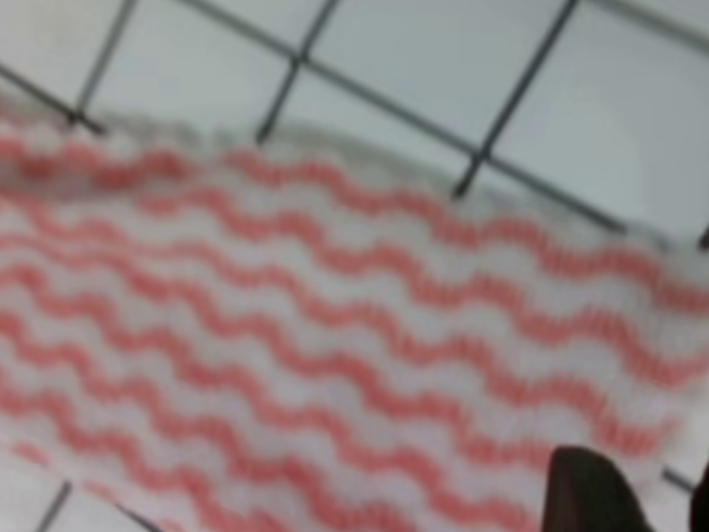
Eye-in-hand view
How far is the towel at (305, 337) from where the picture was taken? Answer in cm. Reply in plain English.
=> Approximately 19.2 centimeters.
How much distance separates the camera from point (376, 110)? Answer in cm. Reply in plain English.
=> 19.2 centimeters.
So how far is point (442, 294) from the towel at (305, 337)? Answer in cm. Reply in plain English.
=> Looks like 3.4 centimeters.
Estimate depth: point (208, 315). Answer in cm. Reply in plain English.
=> Around 19.8 centimeters.
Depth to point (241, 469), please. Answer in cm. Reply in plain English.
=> Point (241, 469) sits about 19.5 centimeters away.
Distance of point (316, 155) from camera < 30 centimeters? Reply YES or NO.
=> YES
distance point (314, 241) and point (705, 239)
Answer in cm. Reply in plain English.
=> That's roughly 8.4 centimeters.
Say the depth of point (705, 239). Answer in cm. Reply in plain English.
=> I'd say 17.5 centimeters.
